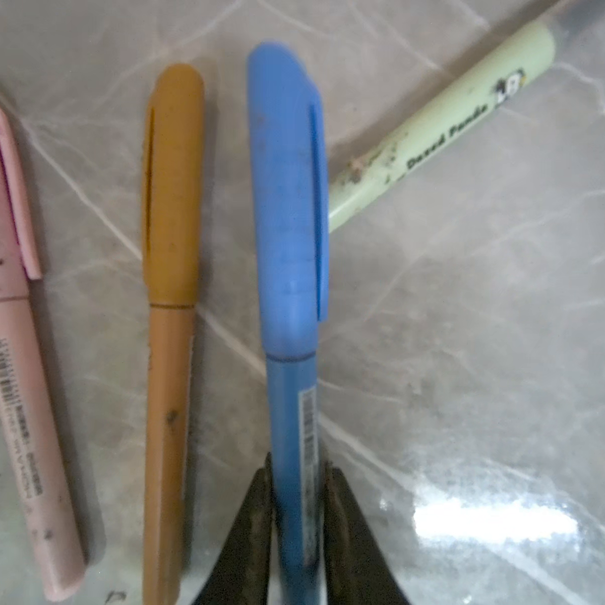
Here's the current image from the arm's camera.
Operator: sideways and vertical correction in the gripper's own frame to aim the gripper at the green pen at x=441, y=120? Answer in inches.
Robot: Right: 1.5 inches / up: 3.4 inches.
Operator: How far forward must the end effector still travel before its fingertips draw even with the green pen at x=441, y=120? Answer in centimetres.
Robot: ~3.5 centimetres.
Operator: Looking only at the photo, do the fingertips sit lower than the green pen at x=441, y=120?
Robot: Yes.
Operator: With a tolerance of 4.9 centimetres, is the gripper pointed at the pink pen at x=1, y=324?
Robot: No.
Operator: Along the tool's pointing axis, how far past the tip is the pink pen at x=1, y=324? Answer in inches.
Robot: ~0.8 inches.
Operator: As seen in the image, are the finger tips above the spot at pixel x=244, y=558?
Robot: Yes.
